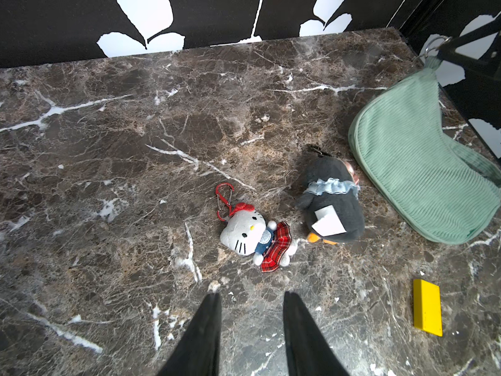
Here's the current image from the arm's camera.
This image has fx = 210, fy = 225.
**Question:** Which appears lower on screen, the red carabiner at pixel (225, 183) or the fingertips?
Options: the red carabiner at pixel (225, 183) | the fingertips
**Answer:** the fingertips

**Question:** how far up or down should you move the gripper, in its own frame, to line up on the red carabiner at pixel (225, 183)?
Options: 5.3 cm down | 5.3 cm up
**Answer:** 5.3 cm down

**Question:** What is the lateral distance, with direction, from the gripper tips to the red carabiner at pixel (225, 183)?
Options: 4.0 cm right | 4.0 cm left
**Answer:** 4.0 cm left

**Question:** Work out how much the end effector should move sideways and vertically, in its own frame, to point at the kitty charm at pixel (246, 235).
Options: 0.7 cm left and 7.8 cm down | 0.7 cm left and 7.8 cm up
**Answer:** 0.7 cm left and 7.8 cm down

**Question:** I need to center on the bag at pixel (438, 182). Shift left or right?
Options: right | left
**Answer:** right

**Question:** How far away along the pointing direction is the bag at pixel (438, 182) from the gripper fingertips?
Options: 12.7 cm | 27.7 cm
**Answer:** 27.7 cm

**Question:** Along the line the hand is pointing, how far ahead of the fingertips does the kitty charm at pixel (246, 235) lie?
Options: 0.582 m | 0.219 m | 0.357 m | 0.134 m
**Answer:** 0.134 m

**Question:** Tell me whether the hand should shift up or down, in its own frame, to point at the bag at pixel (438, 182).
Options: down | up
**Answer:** down

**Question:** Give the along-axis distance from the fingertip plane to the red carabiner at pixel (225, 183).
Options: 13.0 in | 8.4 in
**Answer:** 8.4 in

